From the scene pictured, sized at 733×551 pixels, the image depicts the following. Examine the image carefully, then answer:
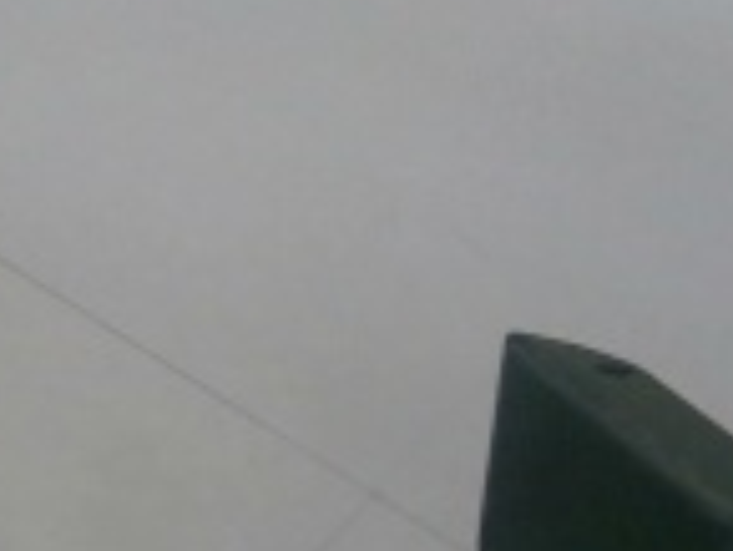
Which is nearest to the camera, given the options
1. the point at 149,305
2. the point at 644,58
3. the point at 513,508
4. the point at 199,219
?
the point at 513,508

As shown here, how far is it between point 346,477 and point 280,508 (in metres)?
0.014

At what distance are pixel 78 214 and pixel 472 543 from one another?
122mm

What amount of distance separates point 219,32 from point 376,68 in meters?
0.047

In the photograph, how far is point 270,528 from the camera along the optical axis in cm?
19.6

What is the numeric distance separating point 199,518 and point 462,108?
136 millimetres

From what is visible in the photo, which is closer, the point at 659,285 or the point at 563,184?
the point at 659,285

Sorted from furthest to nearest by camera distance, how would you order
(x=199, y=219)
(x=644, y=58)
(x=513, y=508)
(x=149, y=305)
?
(x=644, y=58) > (x=199, y=219) > (x=149, y=305) > (x=513, y=508)

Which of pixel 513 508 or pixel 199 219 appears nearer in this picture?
pixel 513 508

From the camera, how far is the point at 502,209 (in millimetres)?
262

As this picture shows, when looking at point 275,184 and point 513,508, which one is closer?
point 513,508

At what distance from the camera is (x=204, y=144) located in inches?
10.93

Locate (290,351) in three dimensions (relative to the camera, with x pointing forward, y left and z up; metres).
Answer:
(0.228, 0.016, -0.016)

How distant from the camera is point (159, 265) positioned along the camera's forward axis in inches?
9.64

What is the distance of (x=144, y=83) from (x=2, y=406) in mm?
115

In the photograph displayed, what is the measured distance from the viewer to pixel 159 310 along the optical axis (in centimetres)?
23.5

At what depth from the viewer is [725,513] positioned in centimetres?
7.8

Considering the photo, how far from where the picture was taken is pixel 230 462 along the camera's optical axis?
0.676ft

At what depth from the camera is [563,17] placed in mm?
319

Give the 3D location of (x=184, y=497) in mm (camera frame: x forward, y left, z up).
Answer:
(200, 33, -41)

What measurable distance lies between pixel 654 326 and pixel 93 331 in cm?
11.3

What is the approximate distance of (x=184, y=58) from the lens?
0.305m

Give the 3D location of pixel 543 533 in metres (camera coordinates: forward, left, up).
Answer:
(0.098, -0.015, -0.022)
